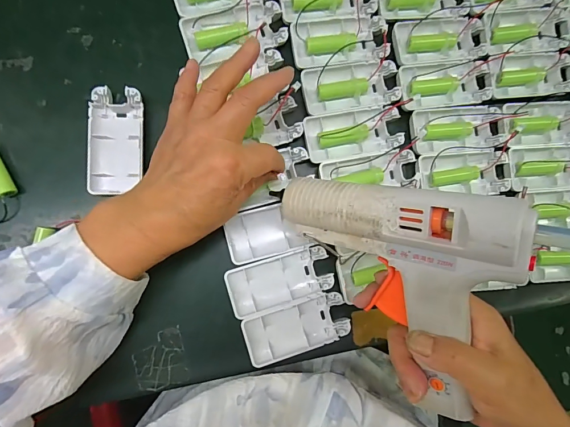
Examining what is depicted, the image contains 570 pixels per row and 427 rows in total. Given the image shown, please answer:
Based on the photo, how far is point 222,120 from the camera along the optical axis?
0.25 meters

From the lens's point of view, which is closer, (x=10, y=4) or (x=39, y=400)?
(x=39, y=400)

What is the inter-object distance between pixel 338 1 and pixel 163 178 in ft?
0.80

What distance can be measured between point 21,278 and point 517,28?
1.596 feet

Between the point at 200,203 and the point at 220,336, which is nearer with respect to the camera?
the point at 200,203

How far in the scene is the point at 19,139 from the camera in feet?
1.04

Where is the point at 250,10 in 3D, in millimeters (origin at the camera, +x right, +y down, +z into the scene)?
(-32, -192, 333)

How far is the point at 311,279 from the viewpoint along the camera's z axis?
33.0 cm

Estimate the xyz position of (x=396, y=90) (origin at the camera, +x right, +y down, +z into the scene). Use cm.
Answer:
(10.8, -12.0, 33.5)

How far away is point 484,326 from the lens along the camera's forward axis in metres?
0.23

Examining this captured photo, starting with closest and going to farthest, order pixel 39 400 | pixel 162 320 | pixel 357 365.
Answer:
pixel 39 400 → pixel 162 320 → pixel 357 365

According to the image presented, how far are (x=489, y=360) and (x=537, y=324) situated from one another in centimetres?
120.2

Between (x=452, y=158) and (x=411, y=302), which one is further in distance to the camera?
(x=452, y=158)

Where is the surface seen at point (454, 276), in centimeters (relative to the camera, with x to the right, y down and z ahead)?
(10.7, 3.9, 21.2)

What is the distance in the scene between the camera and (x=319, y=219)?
10.25 inches

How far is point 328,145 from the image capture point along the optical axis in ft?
1.09

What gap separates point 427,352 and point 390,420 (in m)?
0.07

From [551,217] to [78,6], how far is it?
1.635 ft

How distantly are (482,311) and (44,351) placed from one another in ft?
0.97

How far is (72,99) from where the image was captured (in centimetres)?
32.0

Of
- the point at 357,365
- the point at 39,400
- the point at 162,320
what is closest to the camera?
the point at 39,400

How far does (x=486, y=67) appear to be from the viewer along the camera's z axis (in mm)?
341

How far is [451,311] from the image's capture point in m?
0.22
